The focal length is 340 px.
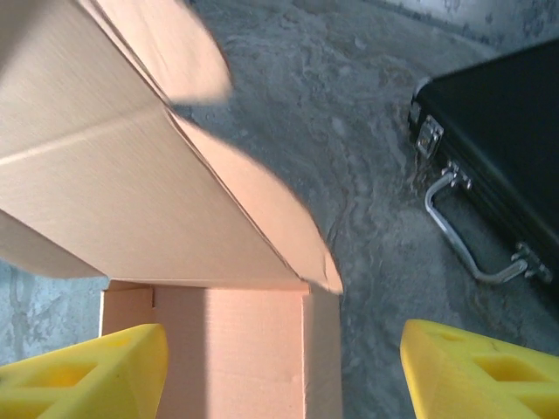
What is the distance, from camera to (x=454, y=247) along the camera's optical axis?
0.975 ft

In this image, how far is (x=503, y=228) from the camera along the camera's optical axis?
280 millimetres

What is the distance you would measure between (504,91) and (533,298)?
0.613 feet

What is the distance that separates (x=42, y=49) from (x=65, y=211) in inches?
3.61

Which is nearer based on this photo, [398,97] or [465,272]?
[465,272]

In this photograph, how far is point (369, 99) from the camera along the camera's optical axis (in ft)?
1.404

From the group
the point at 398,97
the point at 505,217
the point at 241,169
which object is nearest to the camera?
the point at 241,169

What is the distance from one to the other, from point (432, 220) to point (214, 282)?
0.221m

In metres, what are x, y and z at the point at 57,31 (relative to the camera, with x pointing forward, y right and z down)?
(0.082, -0.054, -0.043)

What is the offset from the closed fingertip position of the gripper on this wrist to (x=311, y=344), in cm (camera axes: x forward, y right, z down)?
(6.4, 1.3, 2.7)

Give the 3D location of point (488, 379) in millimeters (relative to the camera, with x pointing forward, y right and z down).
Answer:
(62, 38, 31)

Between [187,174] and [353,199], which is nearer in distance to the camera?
[187,174]

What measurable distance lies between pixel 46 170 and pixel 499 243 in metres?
0.332

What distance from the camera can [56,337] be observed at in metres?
0.297

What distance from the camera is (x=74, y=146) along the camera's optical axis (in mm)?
117

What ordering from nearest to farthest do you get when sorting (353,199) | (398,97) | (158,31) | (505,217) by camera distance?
(158,31), (505,217), (353,199), (398,97)

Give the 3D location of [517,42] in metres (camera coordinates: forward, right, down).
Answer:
(0.463, 0.324, -0.230)

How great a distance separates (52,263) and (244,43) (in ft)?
1.481

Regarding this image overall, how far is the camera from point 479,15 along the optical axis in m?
0.480

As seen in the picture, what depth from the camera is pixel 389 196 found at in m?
0.341

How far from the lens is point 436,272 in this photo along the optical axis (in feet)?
0.955

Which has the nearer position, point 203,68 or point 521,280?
point 203,68

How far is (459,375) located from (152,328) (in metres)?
0.071

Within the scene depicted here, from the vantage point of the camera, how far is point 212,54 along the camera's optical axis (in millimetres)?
75

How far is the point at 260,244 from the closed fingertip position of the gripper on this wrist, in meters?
0.058

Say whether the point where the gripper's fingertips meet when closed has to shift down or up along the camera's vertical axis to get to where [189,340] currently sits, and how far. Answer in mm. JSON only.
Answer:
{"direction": "down", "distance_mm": 59}

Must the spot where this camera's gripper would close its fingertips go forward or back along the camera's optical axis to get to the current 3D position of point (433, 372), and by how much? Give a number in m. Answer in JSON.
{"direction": "back", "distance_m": 0.017}
